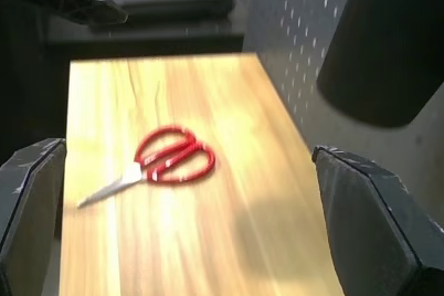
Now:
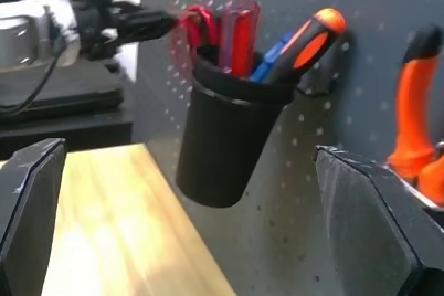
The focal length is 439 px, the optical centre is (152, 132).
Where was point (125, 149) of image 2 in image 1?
[235, 60]
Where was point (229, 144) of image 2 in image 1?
[422, 31]
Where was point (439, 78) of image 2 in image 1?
out of view
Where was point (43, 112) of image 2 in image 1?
[146, 15]
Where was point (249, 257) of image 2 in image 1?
hidden
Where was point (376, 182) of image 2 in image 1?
on the gripper
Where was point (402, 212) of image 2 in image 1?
on the gripper
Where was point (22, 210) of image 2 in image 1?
on the gripper
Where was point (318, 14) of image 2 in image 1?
out of view
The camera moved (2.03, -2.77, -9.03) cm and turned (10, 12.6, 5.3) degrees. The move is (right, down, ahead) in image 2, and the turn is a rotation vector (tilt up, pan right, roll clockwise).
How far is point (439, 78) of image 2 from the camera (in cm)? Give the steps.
Match in image 1: out of view, so can't triangulate
Depth by eye ≈ 25.6 cm
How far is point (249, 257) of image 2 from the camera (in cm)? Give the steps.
Match in image 1: hidden, so can't triangulate
Depth by eye ≈ 49.5 cm
